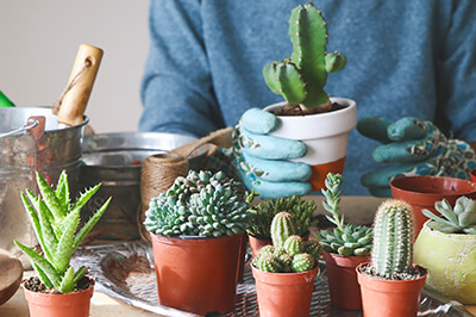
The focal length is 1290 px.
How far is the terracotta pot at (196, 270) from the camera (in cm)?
111.1
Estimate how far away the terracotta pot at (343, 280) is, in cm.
111.0
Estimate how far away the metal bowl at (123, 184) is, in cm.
131.4
